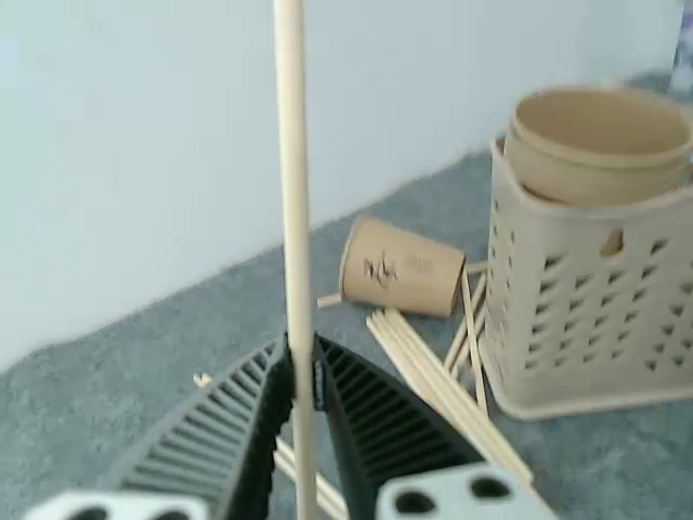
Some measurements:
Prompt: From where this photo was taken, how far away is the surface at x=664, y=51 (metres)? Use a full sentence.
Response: The range from the camera to the surface at x=664, y=51 is 0.737 m.

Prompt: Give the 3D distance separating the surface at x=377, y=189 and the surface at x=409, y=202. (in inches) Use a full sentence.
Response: The surface at x=377, y=189 and the surface at x=409, y=202 sit about 2.1 in from each other.

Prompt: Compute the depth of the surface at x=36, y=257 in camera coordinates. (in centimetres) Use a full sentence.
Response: In this image, the depth of the surface at x=36, y=257 is roughly 47.7 cm.

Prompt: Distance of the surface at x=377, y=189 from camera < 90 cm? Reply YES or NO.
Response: YES

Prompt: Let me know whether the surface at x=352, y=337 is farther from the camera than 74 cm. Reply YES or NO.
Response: NO

